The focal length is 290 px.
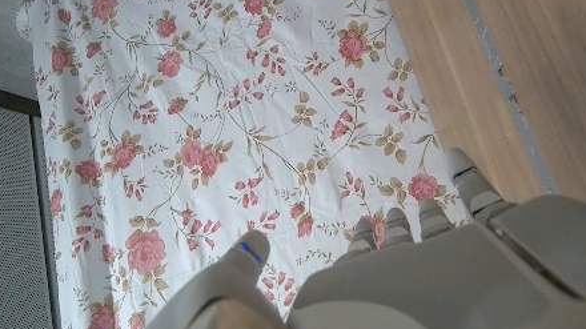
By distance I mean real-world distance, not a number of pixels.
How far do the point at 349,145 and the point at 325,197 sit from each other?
0.097 meters

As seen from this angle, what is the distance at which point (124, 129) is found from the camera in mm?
688

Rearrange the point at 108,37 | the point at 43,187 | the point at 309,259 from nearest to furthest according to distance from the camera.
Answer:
the point at 309,259 → the point at 108,37 → the point at 43,187

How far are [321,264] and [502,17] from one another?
1.354ft

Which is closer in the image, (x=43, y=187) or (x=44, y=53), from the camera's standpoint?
(x=44, y=53)

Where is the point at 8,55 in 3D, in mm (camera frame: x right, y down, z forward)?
(-1057, -374, 1267)

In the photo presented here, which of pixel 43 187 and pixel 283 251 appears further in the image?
pixel 43 187

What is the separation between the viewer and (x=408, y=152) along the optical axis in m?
0.500

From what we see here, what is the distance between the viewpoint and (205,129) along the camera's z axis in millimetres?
631

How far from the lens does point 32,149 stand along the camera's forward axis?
4.595ft

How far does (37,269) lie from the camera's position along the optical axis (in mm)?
1258

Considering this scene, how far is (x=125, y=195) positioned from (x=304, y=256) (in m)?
0.393

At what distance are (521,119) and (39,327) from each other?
5.227 feet

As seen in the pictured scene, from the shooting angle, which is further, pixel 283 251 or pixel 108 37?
pixel 108 37

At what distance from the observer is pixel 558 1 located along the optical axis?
0.155m

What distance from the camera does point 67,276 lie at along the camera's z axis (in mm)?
662

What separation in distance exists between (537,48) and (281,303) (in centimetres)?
48.3

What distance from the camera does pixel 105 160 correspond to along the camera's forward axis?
68.4cm

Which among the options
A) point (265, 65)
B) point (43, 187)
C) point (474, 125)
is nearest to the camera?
point (474, 125)

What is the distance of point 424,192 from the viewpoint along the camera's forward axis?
0.482 metres

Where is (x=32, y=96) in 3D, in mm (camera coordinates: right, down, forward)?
(-1153, -276, 1490)

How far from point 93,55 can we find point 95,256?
42.9cm

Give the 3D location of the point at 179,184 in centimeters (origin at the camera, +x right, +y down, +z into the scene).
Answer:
(-22.4, 3.8, 62.5)
